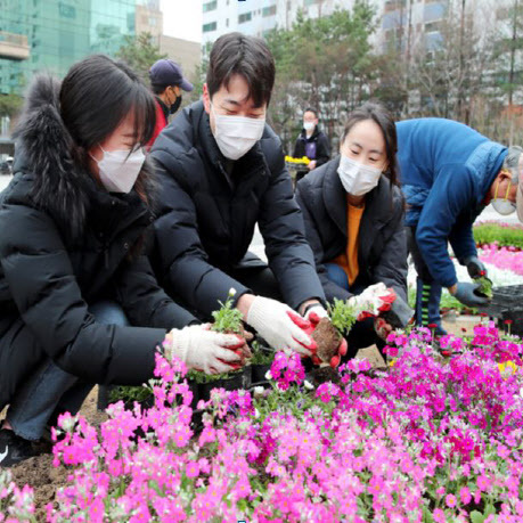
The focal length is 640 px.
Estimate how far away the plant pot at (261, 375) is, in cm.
245.3
